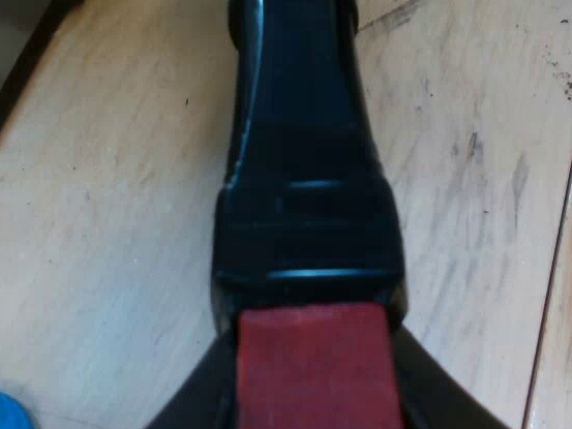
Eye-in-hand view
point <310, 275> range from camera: 84mm
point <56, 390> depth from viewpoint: 243mm
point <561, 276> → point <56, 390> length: 207mm
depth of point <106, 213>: 274mm
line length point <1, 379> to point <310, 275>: 205mm
